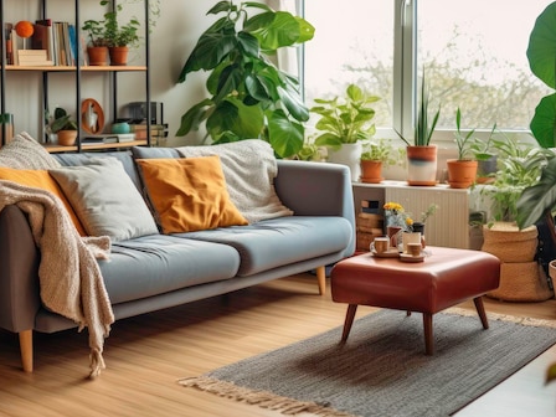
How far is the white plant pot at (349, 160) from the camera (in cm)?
588.3
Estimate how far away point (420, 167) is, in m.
5.629
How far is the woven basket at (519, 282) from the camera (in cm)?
487.9
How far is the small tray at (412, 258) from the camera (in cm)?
403.9
